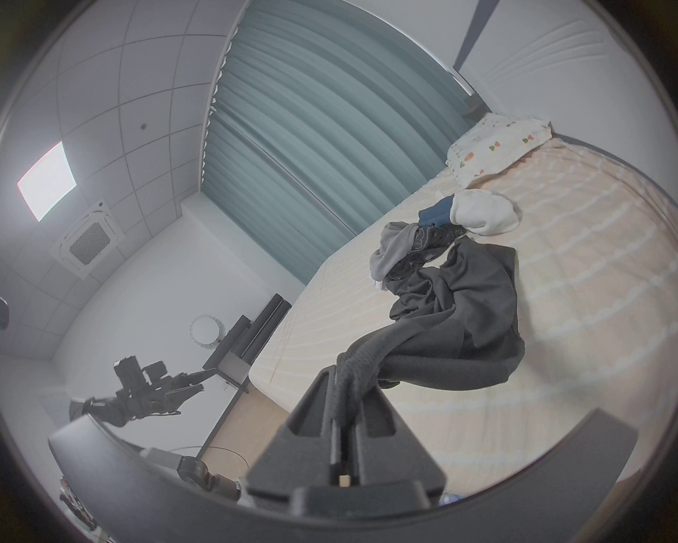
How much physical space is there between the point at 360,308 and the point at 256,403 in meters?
2.481

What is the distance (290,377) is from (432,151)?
180.4 cm

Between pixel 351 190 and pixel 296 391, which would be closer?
pixel 296 391

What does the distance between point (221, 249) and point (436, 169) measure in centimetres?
328.2

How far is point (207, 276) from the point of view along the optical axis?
2763 millimetres

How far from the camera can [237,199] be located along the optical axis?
2.537 meters

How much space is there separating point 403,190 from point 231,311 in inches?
121.36

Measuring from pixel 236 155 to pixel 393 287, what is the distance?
2.603 metres

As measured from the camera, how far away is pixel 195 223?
8.838 feet

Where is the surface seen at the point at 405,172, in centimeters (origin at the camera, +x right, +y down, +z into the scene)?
(59.5, -87.5, 144.7)

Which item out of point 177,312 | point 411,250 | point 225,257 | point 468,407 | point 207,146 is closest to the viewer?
point 468,407

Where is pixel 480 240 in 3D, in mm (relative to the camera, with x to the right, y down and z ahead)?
(371, -80, 402)

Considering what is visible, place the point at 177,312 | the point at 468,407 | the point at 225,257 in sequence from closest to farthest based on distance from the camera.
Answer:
the point at 468,407
the point at 177,312
the point at 225,257

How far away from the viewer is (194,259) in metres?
2.708

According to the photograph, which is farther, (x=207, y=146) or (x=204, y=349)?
(x=204, y=349)

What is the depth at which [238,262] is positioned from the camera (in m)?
2.885

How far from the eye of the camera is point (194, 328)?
2.399 meters

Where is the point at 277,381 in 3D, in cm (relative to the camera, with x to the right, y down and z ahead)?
(-28.8, 51.7, 76.3)

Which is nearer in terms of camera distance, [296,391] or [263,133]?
[296,391]

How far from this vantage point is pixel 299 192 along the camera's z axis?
6.700 feet

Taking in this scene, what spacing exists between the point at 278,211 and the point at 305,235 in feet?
1.661

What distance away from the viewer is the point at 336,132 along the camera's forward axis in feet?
4.648

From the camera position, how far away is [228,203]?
2.687 m
